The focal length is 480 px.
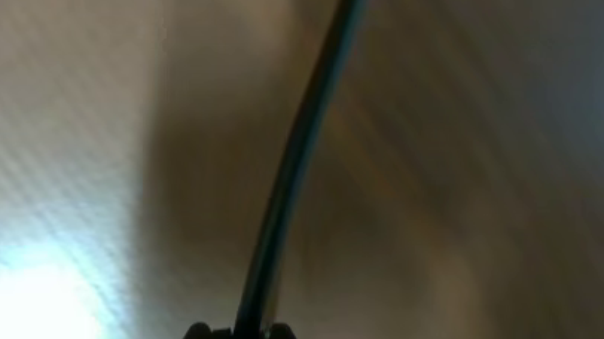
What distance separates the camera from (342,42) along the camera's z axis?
0.123 m

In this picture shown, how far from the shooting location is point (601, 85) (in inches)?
5.60

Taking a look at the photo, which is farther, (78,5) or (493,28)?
(493,28)

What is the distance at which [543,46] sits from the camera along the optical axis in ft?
0.449

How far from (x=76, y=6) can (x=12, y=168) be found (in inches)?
1.61

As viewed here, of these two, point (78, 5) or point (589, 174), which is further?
point (589, 174)

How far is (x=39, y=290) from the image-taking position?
0.109 meters

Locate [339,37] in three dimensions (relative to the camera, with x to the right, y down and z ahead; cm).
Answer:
(0.9, -3.3, 12.2)

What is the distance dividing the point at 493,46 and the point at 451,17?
0.014 m

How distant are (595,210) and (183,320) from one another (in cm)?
11.8

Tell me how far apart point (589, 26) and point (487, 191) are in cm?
5.2

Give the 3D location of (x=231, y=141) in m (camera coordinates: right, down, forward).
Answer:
(-0.018, -0.007, 0.118)

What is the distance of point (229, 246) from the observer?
12.0 centimetres

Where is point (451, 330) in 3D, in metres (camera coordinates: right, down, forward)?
(0.041, 0.045, 0.138)

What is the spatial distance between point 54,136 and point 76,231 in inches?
0.92

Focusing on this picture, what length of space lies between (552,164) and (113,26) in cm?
12.1

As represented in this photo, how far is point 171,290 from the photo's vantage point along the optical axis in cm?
11.8

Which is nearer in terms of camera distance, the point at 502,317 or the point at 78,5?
the point at 78,5

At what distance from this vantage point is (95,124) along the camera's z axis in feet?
0.361

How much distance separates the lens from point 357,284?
13.0cm

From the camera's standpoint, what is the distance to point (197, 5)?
0.114 metres
